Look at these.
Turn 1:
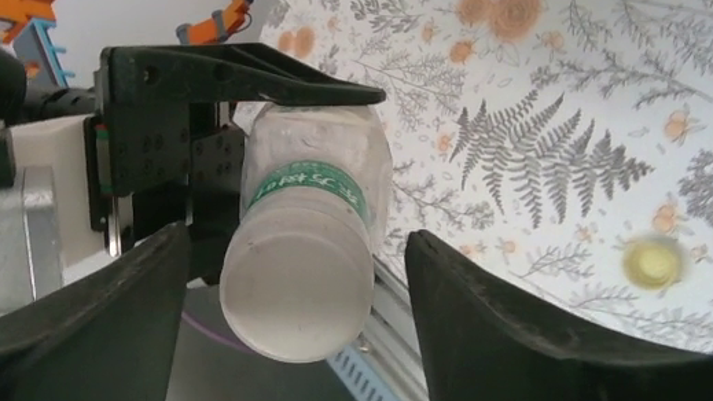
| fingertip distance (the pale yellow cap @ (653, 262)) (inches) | 11.8 |
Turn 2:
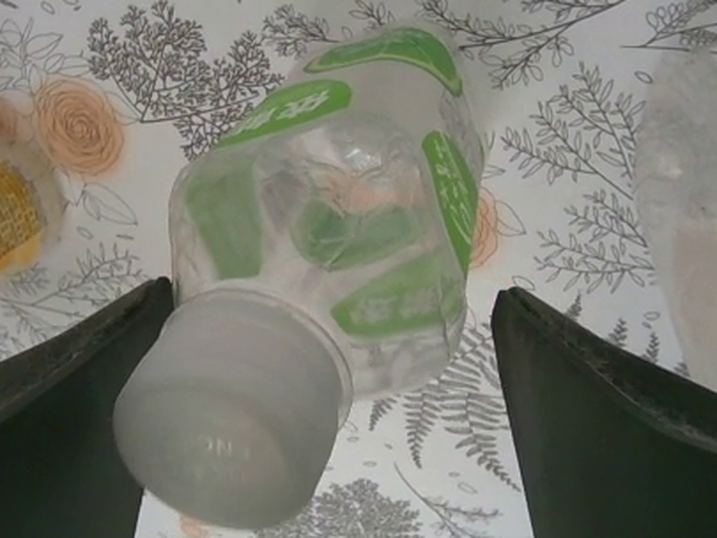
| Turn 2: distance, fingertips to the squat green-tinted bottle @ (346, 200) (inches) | 1.2 |
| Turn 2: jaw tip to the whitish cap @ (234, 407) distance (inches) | 2.1 |
